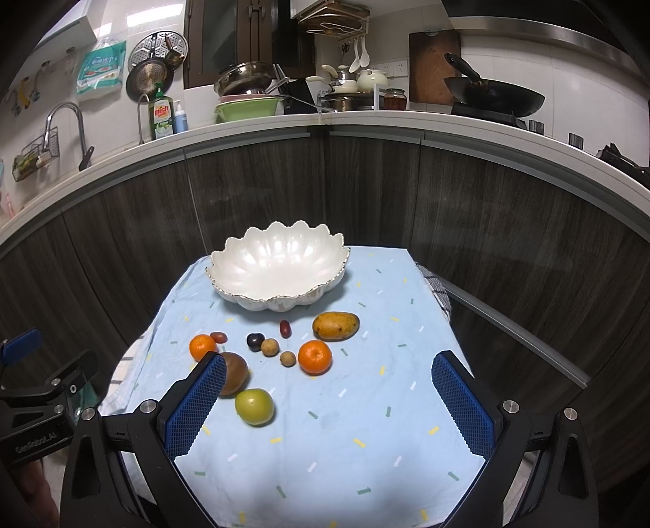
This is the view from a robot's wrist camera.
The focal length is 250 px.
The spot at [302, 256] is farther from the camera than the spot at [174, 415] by 51 centimetres.
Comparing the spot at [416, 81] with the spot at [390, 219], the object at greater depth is the spot at [416, 81].
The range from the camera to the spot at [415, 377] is 32 centimetres.
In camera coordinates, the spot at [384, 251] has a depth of 60 centimetres.
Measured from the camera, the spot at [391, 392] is 30 centimetres away.
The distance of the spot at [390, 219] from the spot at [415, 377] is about 45 centimetres.
